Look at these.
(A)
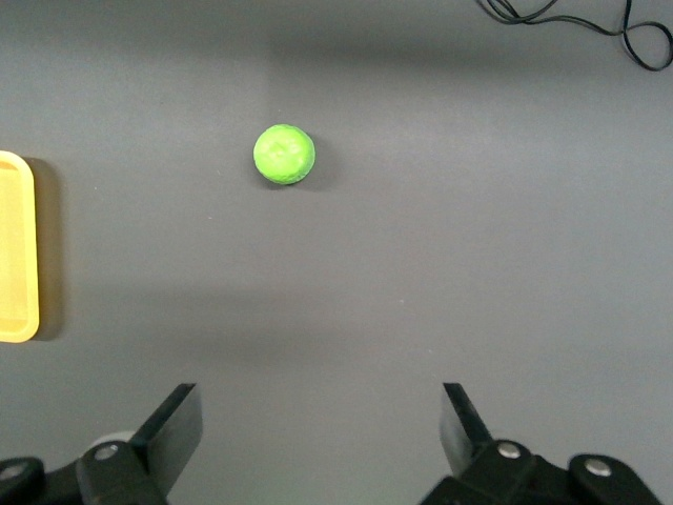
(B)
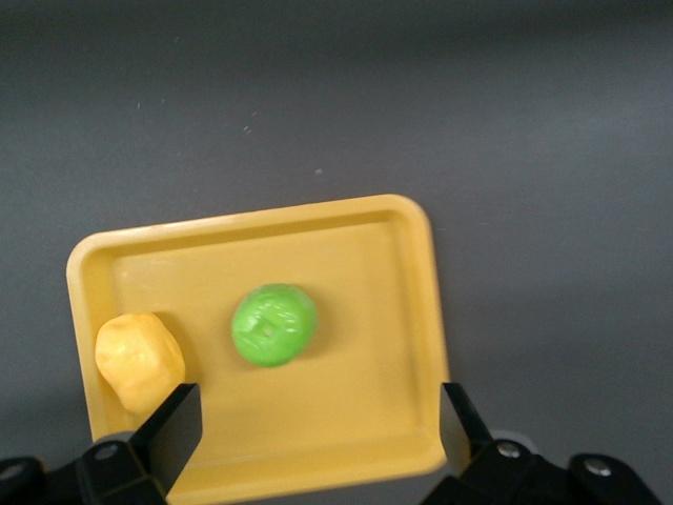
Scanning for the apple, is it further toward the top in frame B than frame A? no
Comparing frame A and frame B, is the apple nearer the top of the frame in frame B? no
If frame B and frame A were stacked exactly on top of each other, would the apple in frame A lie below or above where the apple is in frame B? above
